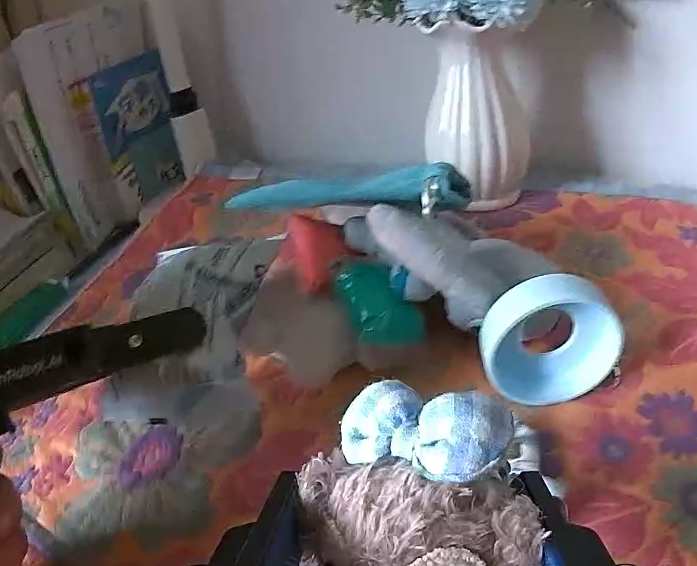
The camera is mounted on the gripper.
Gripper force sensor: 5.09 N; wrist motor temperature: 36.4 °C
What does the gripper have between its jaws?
A fluffy, pinkish-brown plush toy
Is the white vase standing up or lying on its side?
The vase is standing upright.
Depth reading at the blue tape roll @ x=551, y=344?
I'd estimate 24.7 centimeters.
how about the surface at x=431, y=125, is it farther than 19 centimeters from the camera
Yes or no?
yes
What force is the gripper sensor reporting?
5.09 N
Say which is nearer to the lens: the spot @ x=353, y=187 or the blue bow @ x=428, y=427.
Closer: the blue bow
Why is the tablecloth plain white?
It isn't plain white; it's orange with a colourful floral pattern.
